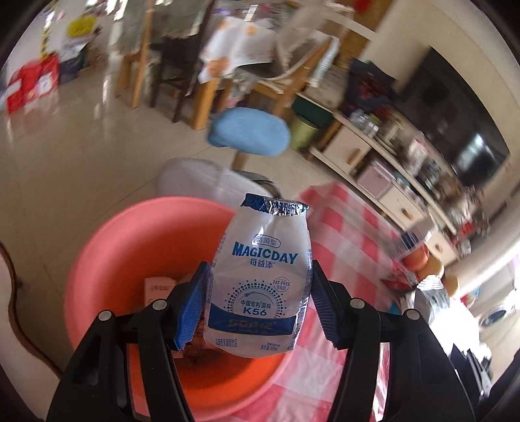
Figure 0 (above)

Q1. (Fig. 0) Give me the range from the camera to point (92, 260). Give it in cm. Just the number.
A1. 13.0

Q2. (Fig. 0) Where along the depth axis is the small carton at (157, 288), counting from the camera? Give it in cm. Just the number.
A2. 25.6

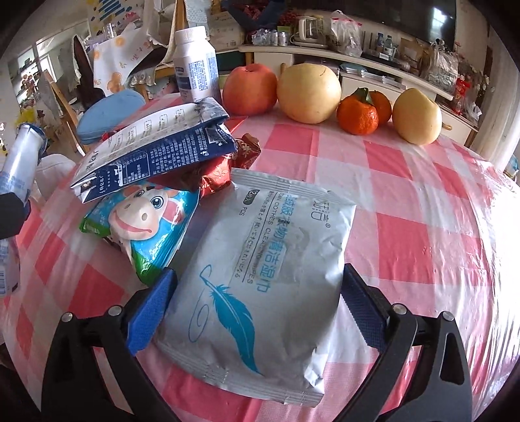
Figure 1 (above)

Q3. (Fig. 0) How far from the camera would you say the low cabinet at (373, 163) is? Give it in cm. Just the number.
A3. 120.4

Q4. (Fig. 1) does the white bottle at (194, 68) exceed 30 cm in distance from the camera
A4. no

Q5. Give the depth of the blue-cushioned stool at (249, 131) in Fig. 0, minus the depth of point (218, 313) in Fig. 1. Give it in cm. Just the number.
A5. 43.8

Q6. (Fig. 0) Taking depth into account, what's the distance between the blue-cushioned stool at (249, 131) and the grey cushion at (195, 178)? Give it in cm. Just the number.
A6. 29.2

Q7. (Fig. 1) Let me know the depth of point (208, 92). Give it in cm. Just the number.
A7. 22.3

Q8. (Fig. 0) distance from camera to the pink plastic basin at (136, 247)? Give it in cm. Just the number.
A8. 19.2

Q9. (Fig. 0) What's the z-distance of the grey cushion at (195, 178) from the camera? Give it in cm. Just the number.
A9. 30.1

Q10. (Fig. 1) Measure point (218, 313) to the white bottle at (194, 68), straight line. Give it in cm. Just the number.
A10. 25.2

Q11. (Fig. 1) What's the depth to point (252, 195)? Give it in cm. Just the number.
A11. 13.1

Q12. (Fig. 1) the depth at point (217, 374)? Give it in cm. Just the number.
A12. 7.2

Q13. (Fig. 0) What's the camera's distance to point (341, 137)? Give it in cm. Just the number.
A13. 124.7

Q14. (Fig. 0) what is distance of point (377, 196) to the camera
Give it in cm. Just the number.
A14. 131.6

